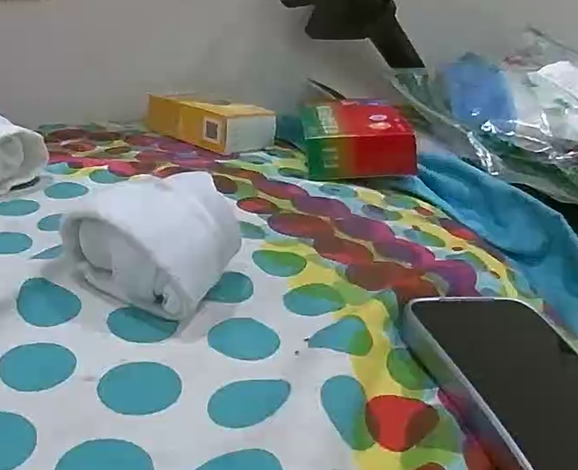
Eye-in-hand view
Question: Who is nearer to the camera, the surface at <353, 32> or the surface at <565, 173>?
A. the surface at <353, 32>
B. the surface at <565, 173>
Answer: B

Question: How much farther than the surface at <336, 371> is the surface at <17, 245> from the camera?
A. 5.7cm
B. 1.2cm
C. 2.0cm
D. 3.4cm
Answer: A

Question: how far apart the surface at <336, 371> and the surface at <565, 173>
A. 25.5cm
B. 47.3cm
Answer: A

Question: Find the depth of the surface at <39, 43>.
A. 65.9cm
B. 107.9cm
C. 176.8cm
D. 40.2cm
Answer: D

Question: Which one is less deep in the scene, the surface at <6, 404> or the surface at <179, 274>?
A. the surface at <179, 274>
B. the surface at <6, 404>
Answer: B

